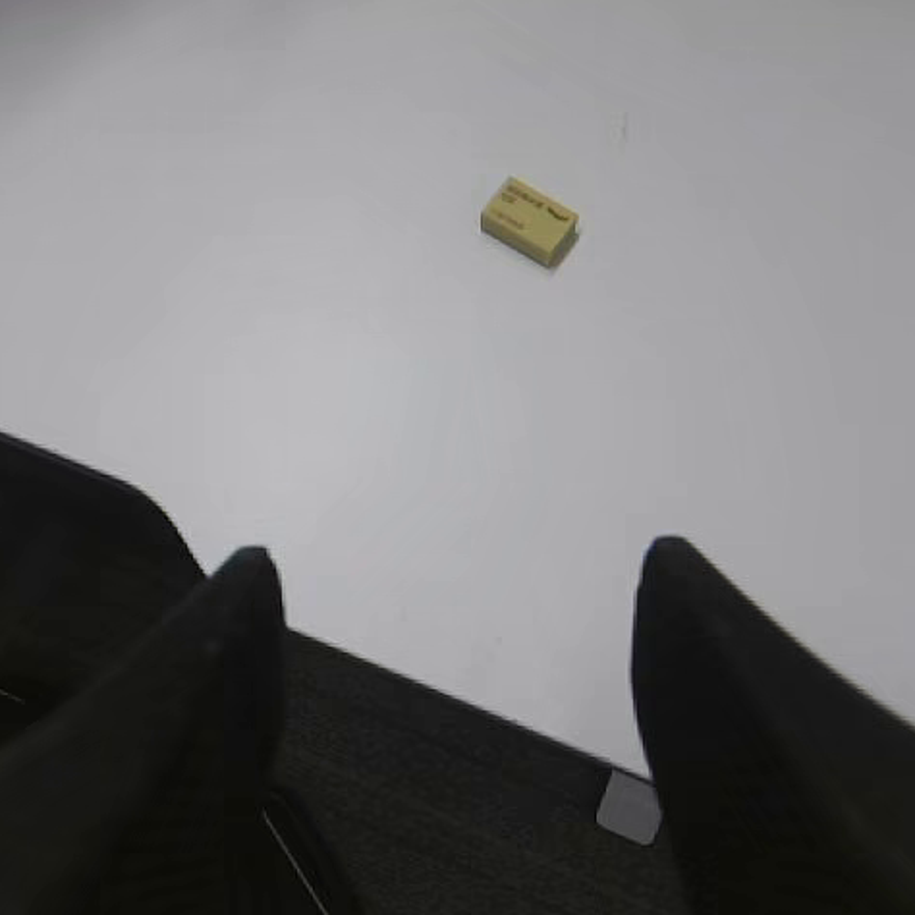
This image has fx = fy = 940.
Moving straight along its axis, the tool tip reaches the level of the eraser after 10.2 inches.
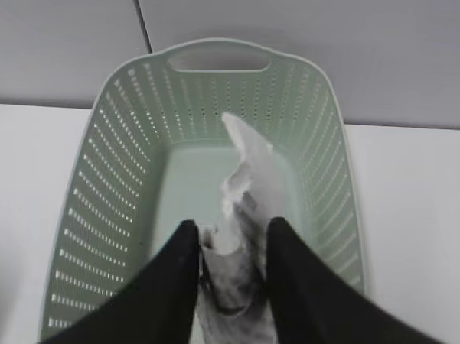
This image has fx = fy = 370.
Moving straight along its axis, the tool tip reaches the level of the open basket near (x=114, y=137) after 5.2 inches.
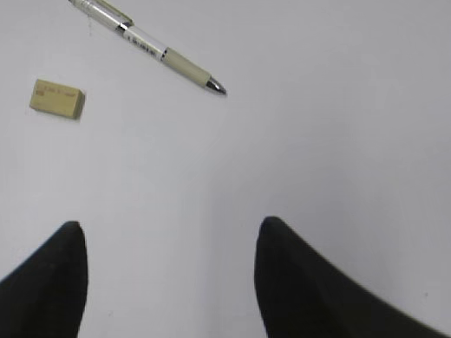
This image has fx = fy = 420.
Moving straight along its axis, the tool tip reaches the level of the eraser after 7.9 inches.
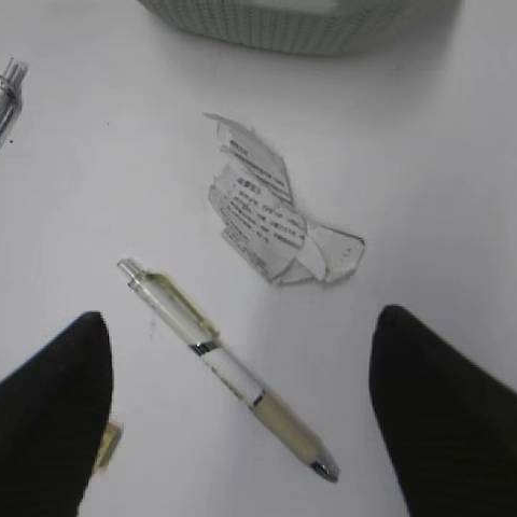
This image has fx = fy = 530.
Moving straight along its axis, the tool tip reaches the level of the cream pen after 4.1 inches.
